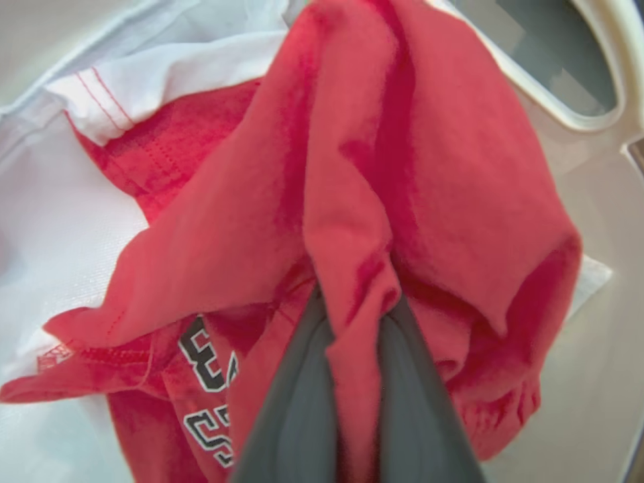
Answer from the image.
In this image, which is closer: point (637, 158) or point (72, 441)?

point (637, 158)

In this image, which is closer: point (21, 306) or point (547, 23)?

point (21, 306)

Please tell me the depth of point (63, 240) as seen from the camera. In cm, please. Round it. Write numbers in words.

fourteen centimetres

